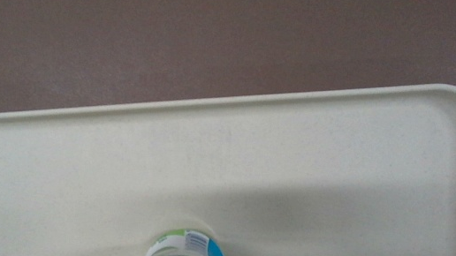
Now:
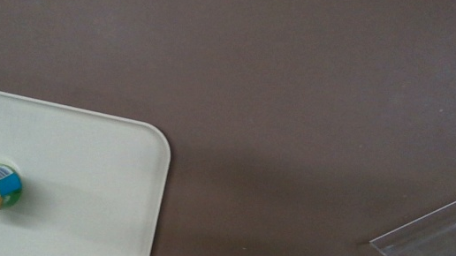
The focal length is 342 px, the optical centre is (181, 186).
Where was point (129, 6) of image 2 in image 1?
out of view
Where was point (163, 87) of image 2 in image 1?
[438, 22]
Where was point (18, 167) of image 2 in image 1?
[210, 228]
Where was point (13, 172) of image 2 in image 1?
[209, 238]
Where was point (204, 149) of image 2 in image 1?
out of view
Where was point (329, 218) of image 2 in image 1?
out of view
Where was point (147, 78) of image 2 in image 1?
[405, 14]
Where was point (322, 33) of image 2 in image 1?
out of view
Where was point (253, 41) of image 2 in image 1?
out of view
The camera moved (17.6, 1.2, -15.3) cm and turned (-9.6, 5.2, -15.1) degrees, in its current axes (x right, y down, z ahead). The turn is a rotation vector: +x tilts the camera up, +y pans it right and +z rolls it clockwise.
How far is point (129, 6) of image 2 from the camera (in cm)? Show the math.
Match in image 1: out of view, so can't triangulate
Depth ~ 33.0 cm
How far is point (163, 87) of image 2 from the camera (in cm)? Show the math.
Match in image 1: (438, 22)
Lens distortion: small
With the camera's turn undone = (438, 22) rotated by (9.6, -5.2, 15.1) degrees = (451, 33)
Disparity in x = 451 - 163 = 288 px
Pixels from centre = 451 - 181 = 270 px
Depth = (focal length * move right - pixels from centre * move ahead) / disparity = (342 * 17.6 - 270 * (-15.3)) / 288 = (6019.2 - (-4131)) / 288 = 10150.2 / 288 = 35.2 cm
